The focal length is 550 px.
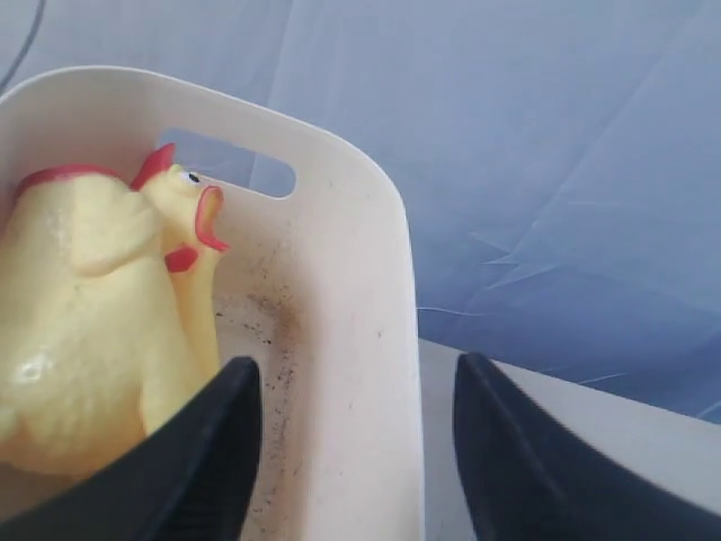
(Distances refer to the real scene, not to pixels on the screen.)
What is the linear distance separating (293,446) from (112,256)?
0.146 metres

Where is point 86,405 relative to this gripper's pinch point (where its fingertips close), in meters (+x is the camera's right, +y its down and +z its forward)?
(-0.093, 0.023, 0.071)

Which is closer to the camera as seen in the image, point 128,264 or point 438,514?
point 128,264

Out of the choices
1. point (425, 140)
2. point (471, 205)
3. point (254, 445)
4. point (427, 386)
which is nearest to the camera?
point (254, 445)

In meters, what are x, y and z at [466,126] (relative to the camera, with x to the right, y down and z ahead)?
(0.082, -0.090, 0.421)

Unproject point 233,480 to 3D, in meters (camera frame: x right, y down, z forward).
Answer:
(-0.021, 0.040, 0.094)

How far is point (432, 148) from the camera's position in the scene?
0.436m

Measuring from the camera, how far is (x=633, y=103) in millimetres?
396

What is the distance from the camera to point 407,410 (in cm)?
18.9

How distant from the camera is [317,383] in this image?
0.300 meters

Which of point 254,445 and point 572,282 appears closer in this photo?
point 254,445

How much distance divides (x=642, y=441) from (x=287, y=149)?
348mm

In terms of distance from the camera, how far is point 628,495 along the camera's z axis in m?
0.067

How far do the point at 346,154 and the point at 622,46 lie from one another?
21.5cm

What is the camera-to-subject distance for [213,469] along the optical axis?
3.27 inches

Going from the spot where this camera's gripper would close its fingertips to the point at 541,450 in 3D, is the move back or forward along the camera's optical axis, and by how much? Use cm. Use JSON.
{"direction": "back", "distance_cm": 4.1}

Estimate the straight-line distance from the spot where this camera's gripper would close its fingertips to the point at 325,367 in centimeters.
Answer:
18.0

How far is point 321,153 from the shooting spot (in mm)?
292

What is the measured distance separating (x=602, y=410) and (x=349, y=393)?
27.2 centimetres

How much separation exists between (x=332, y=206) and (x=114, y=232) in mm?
116

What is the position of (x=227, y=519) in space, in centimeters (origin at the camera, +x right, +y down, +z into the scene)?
(-2.1, 4.4, 9.0)

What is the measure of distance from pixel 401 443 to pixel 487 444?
9.5cm

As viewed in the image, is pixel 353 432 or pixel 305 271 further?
pixel 305 271

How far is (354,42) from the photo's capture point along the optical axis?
385 millimetres

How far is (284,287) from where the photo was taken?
1.142ft

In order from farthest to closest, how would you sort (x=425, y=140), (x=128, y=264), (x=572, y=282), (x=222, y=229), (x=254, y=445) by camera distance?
(x=572, y=282)
(x=425, y=140)
(x=222, y=229)
(x=128, y=264)
(x=254, y=445)

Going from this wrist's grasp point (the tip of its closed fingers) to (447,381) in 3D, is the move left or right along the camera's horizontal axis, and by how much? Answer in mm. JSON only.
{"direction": "right", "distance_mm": 64}
